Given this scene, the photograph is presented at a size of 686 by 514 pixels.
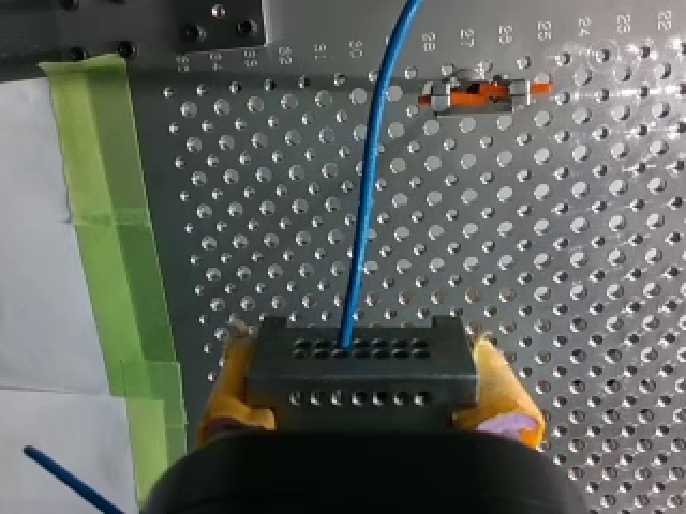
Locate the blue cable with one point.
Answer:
[369,183]

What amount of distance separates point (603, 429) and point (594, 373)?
37 millimetres

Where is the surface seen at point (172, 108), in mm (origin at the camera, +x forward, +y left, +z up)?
(382, 100, 87)

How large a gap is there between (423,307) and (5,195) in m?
0.272

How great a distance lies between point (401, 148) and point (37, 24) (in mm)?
225

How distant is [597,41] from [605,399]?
0.680 feet

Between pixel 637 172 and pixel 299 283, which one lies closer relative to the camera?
pixel 637 172

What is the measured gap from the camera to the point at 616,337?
37.9 centimetres

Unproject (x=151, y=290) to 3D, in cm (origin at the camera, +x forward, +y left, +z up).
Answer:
(41.4, 12.3, -2.1)

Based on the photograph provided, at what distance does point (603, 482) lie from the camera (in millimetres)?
405

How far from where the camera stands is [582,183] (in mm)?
361

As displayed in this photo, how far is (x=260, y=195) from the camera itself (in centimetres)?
38.8

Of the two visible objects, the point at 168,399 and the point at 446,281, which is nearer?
the point at 446,281

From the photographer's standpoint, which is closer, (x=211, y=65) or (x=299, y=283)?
(x=211, y=65)

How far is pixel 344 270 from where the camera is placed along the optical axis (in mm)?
393

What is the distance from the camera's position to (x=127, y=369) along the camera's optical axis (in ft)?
1.418

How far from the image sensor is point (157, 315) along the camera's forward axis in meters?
0.419

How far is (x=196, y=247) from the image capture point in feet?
1.319
